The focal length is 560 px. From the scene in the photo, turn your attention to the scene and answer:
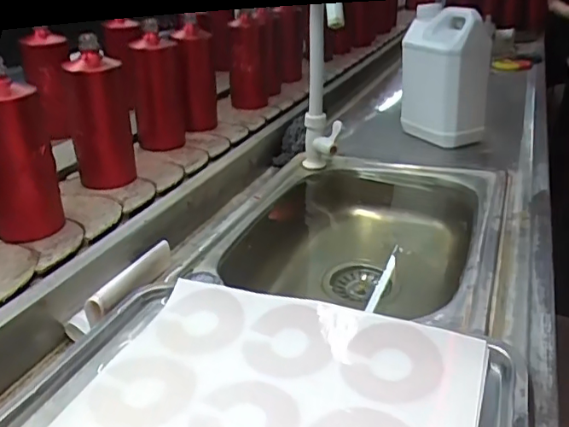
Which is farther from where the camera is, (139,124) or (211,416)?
(139,124)

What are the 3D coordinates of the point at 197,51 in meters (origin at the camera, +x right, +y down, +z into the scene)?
(-0.157, -0.291, 1.005)

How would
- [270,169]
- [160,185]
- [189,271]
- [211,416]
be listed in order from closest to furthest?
[211,416] → [189,271] → [160,185] → [270,169]

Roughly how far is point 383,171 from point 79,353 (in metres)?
0.587

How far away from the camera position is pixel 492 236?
686mm

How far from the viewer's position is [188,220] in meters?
0.806

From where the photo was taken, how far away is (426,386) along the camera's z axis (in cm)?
45.5

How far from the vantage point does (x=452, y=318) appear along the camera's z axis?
0.545 m

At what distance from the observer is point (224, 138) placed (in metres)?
1.050

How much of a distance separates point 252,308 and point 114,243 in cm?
20.4

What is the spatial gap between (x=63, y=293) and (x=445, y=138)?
710 mm

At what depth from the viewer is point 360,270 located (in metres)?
0.732

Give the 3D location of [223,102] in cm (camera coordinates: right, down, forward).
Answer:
(-13.2, -24.0, 120.2)

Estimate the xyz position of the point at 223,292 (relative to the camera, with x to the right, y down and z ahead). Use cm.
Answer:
(-6.4, 8.2, 57.8)

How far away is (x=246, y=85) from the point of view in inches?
47.52

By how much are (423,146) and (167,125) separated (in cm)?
48.7

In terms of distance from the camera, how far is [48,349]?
0.588 metres

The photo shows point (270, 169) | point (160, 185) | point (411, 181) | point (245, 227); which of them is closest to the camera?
point (245, 227)

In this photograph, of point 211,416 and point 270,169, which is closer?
point 211,416

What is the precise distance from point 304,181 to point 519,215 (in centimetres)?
33.7

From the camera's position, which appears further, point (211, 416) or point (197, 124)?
point (197, 124)

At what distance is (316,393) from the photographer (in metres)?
0.459

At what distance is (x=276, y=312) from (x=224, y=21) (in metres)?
0.877
